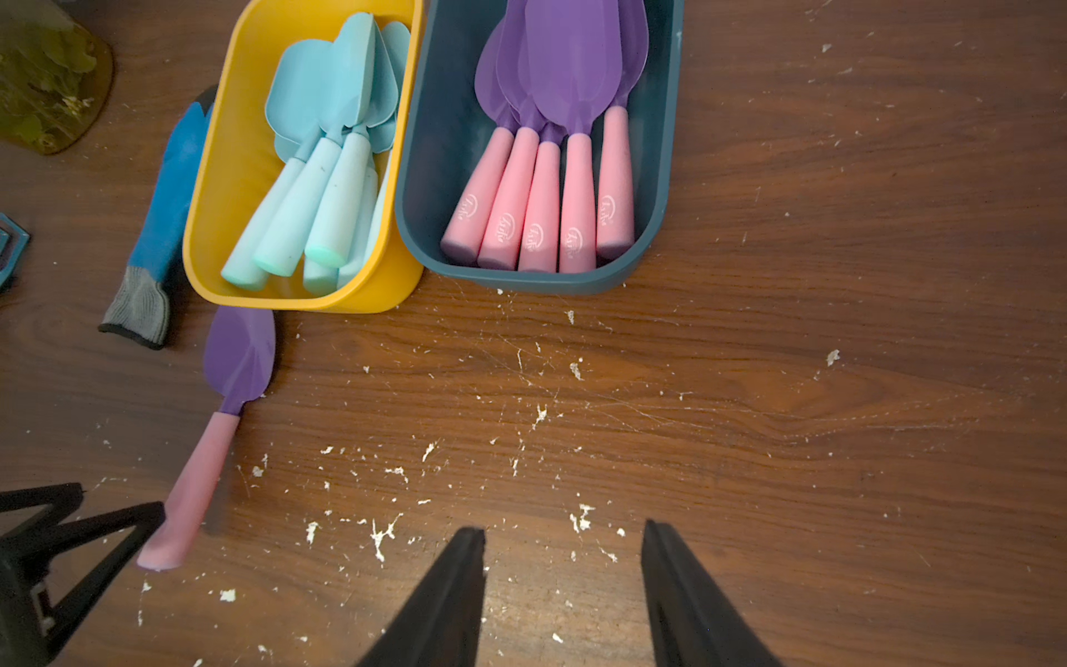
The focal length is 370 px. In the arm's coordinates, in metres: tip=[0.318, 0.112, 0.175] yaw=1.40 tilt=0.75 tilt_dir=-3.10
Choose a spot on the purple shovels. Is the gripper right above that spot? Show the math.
Purple shovels: at (565, 69)
Where the gripper would land: (599, 485)
Offset right in the image ≈ -0.013 m
Offset up in the image ≈ 0.266 m
Image right, in the arm's axes = (cos(yaw), sin(yaw)) = (cos(1.40), sin(1.40)) = (0.170, 0.985)
Image up, in the arm's axes = (-sin(yaw), cos(yaw)) = (-0.985, 0.170)
Move = offset right × image right + offset up × image up = -0.013 × (0.170, 0.985) + 0.266 × (-0.985, 0.170) = (-0.264, 0.032) m
New position = tip + move = (0.318, 0.112) + (-0.264, 0.032) = (0.054, 0.144) m
Distance to move = √((-0.264)² + 0.032²) = 0.266 m
Lined up (within 0.02 m)? 0.266 ≥ 0.02, so no
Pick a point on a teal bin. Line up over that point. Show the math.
Teal bin: at (439, 144)
Where the gripper would land: (599, 485)
Offset right in the image ≈ -0.102 m
Offset up in the image ≈ 0.216 m
Image right, in the arm's axes = (cos(yaw), sin(yaw)) = (cos(1.40), sin(1.40)) = (0.170, 0.985)
Image up, in the arm's axes = (-sin(yaw), cos(yaw)) = (-0.985, 0.170)
Move = offset right × image right + offset up × image up = -0.102 × (0.170, 0.985) + 0.216 × (-0.985, 0.170) = (-0.230, -0.064) m
New position = tip + move = (0.318, 0.112) + (-0.230, -0.064) = (0.088, 0.048) m
Distance to move = √((-0.230)² + (-0.064)²) = 0.239 m
Already lined up (within 0.02 m)? 0.239 ≥ 0.02, so no
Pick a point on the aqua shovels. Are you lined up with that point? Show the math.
Aqua shovels: at (341, 115)
Where the gripper would land: (599, 485)
Offset right in the image ≈ -0.192 m
Offset up in the image ≈ 0.257 m
Image right, in the arm's axes = (cos(yaw), sin(yaw)) = (cos(1.40), sin(1.40)) = (0.170, 0.985)
Image up, in the arm's axes = (-sin(yaw), cos(yaw)) = (-0.985, 0.170)
Move = offset right × image right + offset up × image up = -0.192 × (0.170, 0.985) + 0.257 × (-0.985, 0.170) = (-0.286, -0.145) m
New position = tip + move = (0.318, 0.112) + (-0.286, -0.145) = (0.032, -0.033) m
Distance to move = √((-0.286)² + (-0.145)²) = 0.321 m
Lined up (within 0.02 m)? 0.321 ≥ 0.02, so no
